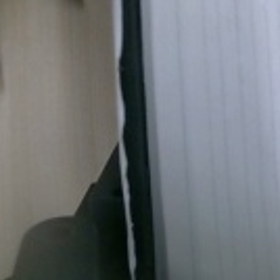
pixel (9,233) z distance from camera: 276 mm
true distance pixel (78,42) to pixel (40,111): 47 mm
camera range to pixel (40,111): 279 mm
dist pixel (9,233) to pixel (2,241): 6 mm
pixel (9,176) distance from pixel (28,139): 24 mm
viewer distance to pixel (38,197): 275 mm
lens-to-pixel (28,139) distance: 279 mm
